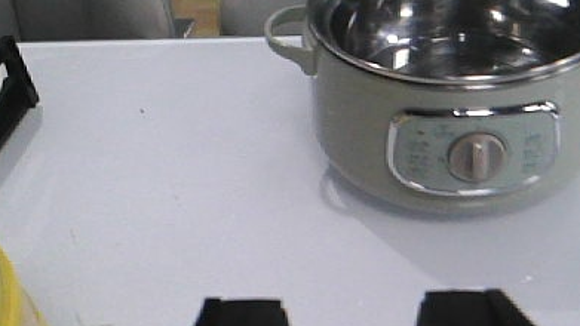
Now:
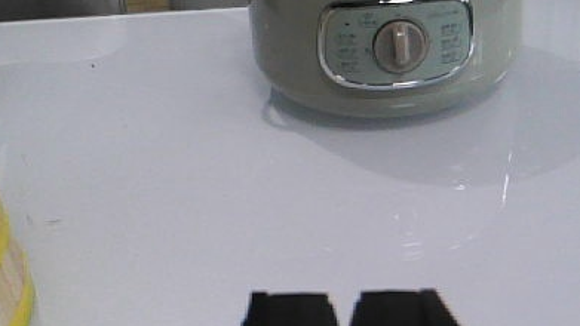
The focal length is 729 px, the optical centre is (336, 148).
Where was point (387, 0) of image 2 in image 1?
[467, 112]
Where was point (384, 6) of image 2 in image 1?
[464, 119]
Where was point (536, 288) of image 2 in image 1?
out of view
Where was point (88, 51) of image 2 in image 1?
[137, 87]
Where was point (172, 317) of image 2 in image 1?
out of view
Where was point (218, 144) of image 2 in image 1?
[274, 229]
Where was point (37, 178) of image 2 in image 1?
[88, 262]
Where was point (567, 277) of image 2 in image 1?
out of view
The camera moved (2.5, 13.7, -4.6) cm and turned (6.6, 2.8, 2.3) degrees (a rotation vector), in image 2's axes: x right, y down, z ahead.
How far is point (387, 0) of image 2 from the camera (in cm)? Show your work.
In image 1: (467, 112)
Lens distortion: small
With the camera's turn undone = (467, 112) rotated by (-6.6, -2.8, -2.3) degrees = (431, 192)
Disparity in y = 192 - 0 = 192 px
Pixels from centre = 192 - 148 = 44 px
Depth = (focal length * move down - pixels from centre * move ahead) / disparity = (729 * 13.7 - 44 * (-4.6)) / 192 = (9987.3 - (-202.4)) / 192 = 10189.7 / 192 = 53.1 cm
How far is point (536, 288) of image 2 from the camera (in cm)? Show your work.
In image 1: out of view, so can't triangulate
Depth by eye ≈ 44.2 cm
